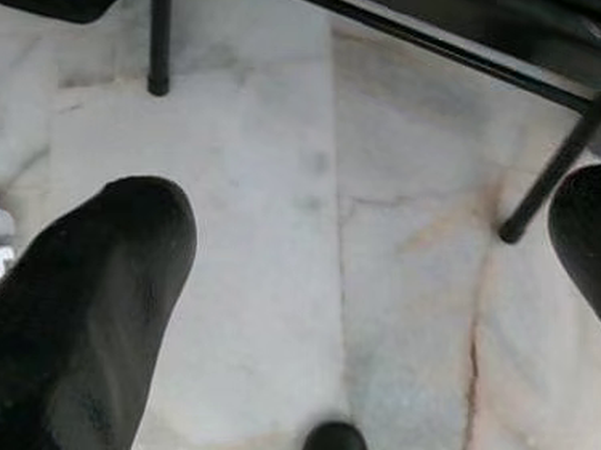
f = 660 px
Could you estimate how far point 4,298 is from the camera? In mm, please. 68 mm
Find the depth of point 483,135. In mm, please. 710 mm
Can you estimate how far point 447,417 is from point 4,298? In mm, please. 659 mm
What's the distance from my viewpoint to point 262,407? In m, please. 0.683 m
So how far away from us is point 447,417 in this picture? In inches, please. 26.5 in
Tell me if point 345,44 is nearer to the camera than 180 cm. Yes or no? yes
